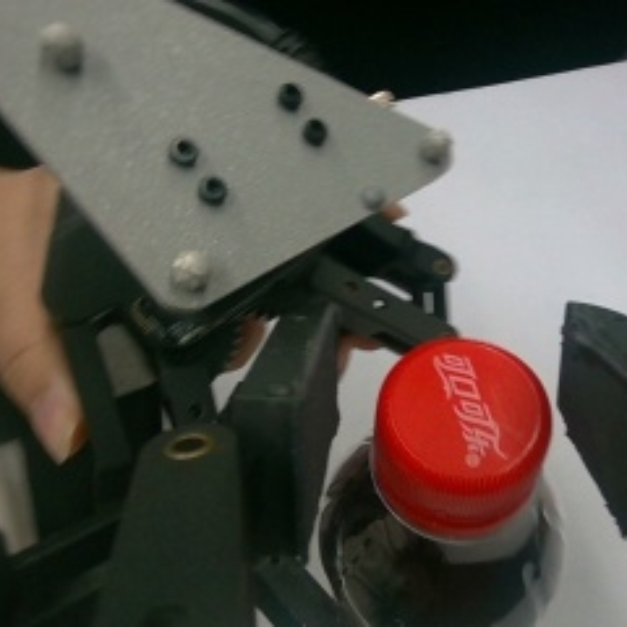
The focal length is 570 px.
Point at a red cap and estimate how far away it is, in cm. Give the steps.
Pixel: (466, 411)
Endpoints: (441, 534), (479, 344)
Span in the image = √((479 − 441)² + (534 − 344)²) = 194 px
Actual span ≈ 3.3 cm
Distance from the camera = focal length × actual span / span in the image = 570 × 3.3 / 194 = 9.7 cm
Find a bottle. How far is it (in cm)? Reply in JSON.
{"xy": [482, 562], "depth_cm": 12.0}
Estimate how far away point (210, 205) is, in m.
0.10
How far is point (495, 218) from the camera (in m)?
0.41
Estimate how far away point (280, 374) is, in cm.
7.6
